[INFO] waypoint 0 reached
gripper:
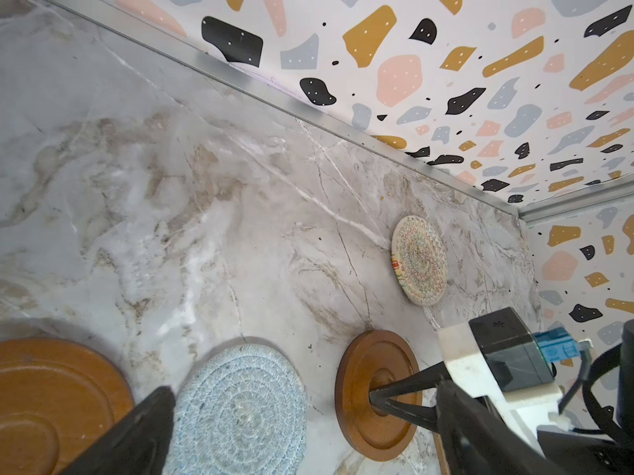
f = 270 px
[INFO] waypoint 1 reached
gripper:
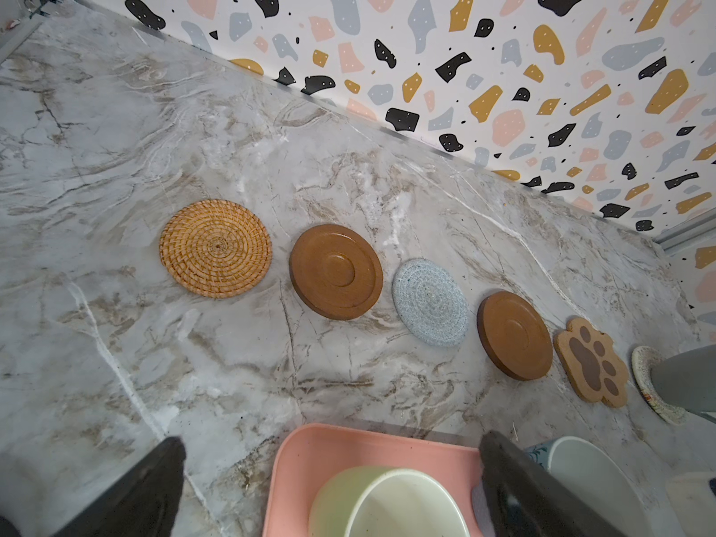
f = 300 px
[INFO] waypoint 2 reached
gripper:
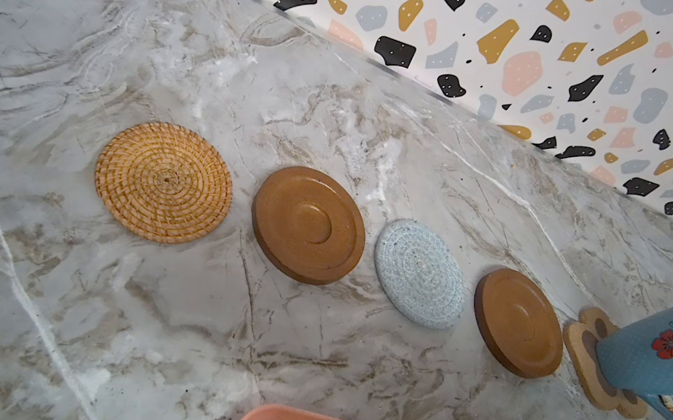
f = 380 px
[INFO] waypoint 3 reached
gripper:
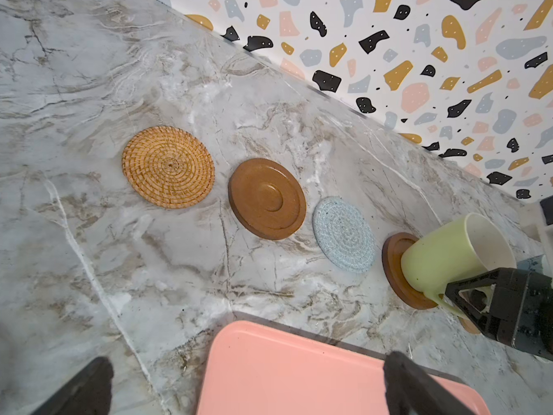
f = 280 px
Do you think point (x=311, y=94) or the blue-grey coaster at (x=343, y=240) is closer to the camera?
The blue-grey coaster at (x=343, y=240)
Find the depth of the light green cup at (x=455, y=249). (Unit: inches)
13.9 inches
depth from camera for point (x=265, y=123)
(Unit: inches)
17.2 inches
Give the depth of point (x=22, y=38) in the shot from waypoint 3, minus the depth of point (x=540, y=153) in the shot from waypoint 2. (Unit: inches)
-13.0 inches
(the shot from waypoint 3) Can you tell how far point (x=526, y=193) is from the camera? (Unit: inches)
30.6 inches
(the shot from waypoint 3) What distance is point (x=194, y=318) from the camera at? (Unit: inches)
10.4 inches
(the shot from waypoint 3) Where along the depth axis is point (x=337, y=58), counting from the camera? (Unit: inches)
21.2 inches
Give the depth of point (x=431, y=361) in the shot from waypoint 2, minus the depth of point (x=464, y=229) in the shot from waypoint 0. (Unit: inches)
-3.3 inches
